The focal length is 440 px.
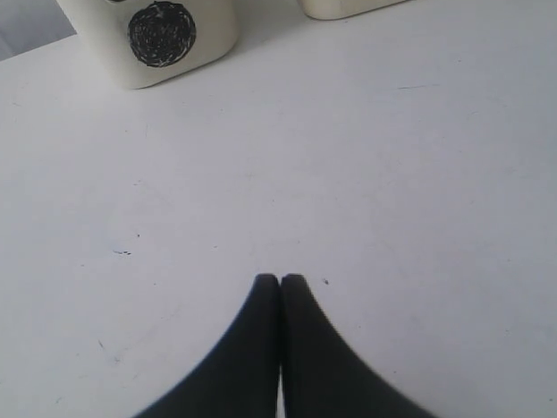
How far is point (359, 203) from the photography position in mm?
304

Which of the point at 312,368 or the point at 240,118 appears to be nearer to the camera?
the point at 312,368

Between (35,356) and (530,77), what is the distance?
413 millimetres

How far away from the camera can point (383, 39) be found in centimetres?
44.2

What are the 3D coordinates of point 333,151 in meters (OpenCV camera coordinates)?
(0.043, -0.045, 0.346)

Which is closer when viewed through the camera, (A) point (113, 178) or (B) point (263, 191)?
(B) point (263, 191)

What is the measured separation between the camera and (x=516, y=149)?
309 mm

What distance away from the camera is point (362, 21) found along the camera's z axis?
474mm

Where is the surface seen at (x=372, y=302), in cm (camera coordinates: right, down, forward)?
(5.3, 5.3, 25.3)

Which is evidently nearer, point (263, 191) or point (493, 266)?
point (493, 266)

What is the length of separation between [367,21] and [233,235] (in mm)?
304

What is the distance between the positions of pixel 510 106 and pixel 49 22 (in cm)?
65.6

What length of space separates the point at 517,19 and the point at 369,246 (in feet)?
0.976

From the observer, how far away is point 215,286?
28.2 centimetres

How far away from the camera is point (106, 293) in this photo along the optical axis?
297 mm

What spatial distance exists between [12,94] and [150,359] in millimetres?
437

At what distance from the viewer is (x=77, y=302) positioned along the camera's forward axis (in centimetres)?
29.7

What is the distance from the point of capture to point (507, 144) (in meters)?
0.313

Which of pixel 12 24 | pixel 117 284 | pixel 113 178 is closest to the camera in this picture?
pixel 117 284

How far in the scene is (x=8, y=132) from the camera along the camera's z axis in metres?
0.475

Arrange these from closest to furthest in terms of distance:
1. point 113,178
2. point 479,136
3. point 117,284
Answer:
point 117,284, point 479,136, point 113,178

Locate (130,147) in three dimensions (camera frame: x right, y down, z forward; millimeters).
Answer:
(-137, -58, 408)

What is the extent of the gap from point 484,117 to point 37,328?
348 millimetres
